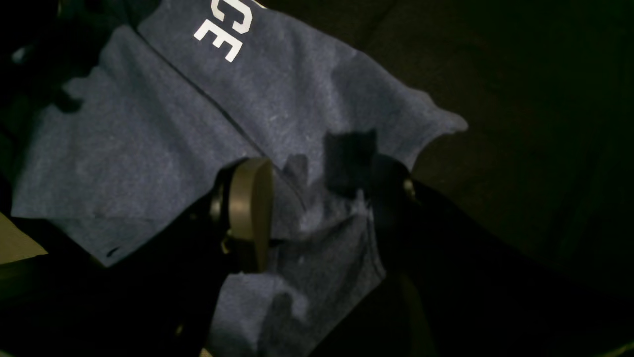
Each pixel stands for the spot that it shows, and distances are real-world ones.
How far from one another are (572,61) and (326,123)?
0.259 metres

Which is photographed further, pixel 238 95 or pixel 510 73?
pixel 510 73

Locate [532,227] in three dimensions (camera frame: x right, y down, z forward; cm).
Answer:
(18.9, 4.3, 23.7)

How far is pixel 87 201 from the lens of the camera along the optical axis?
5.24 inches

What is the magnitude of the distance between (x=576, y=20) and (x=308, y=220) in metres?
0.314

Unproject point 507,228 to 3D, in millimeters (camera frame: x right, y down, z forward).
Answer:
(165, 43, 234)

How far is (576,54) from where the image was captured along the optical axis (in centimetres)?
24.6

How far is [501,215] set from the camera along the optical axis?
0.234 metres

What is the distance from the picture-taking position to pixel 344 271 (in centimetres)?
15.6

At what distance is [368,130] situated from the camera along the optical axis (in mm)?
145

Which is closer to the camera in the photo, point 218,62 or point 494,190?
point 218,62

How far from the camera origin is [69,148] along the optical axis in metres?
0.136

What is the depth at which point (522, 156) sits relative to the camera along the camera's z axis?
0.237 metres

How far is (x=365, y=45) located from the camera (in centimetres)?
22.5

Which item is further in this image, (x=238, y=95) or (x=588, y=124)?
(x=588, y=124)

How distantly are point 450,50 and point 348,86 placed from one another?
142 millimetres

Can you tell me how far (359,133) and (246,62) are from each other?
75 mm

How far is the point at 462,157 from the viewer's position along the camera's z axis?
0.231m

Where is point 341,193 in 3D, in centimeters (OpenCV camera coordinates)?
(1.3, 0.8, 15.5)

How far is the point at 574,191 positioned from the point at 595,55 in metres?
0.130

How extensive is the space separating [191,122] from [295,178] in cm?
6.0
